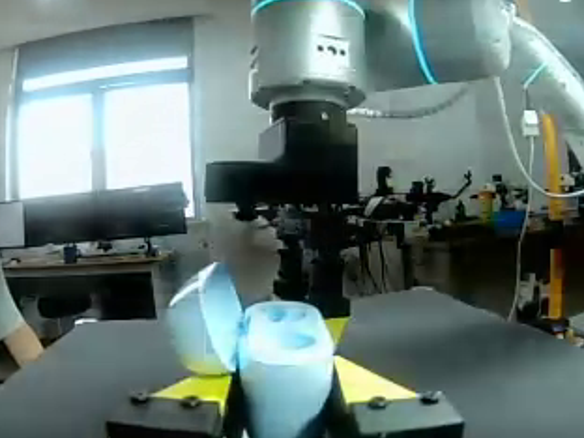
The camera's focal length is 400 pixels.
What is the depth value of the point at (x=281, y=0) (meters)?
0.266 meters.
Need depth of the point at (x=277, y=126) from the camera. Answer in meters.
0.286 meters.
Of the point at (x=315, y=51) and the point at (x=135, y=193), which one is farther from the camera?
The point at (x=135, y=193).
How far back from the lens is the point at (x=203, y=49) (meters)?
2.721 meters.
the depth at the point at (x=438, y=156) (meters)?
2.844 meters.
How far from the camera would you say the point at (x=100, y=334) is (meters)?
0.583 meters.
